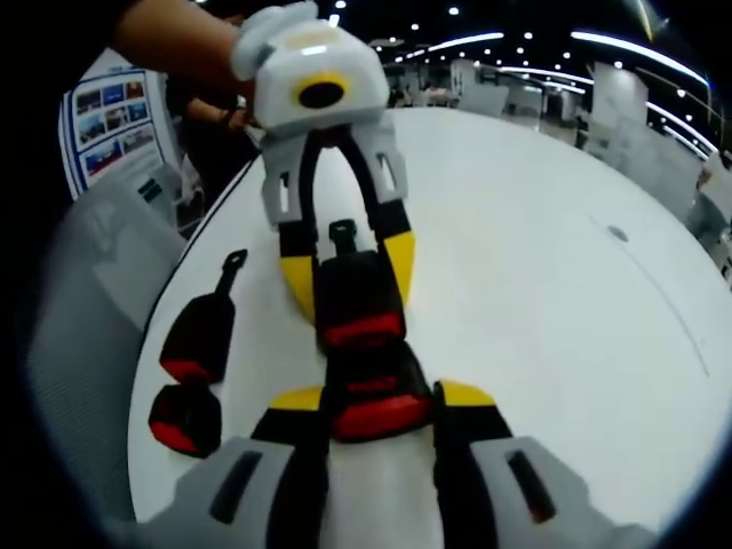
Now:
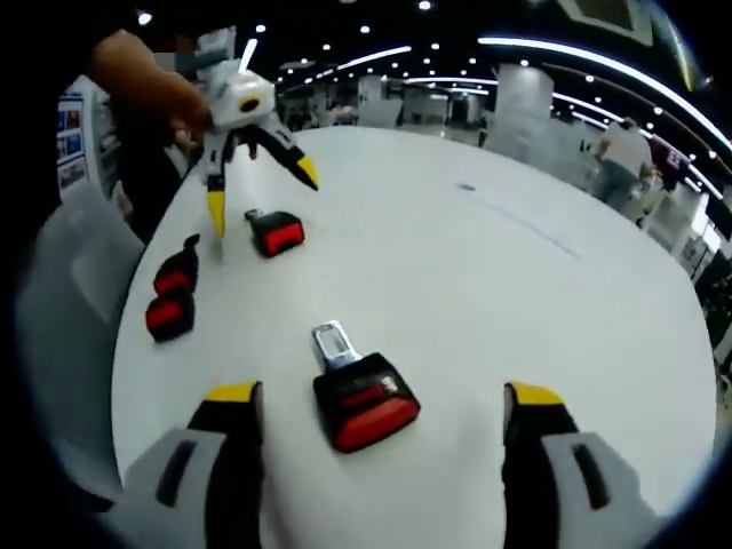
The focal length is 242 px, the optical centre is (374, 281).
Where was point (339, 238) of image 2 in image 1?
[478, 327]
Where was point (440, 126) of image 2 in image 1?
[535, 119]
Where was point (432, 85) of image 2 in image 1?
[526, 76]
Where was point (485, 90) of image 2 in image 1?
[581, 89]
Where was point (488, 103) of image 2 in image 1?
[585, 103]
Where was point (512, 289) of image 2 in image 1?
out of view
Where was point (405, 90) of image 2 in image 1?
[499, 79]
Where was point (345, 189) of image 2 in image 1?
[472, 205]
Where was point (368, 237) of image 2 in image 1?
[524, 333]
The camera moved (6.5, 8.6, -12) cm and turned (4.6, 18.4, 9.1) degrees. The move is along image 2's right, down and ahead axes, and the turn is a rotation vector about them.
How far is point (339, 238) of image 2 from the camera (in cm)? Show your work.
Match in image 1: (478, 327)
Lens distortion: too large to triangulate
Depth by eye ≈ 28.0 cm
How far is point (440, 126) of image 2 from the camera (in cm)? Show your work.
Match in image 1: (535, 119)
Lens distortion: too large to triangulate
Depth by eye ≈ 458.0 cm
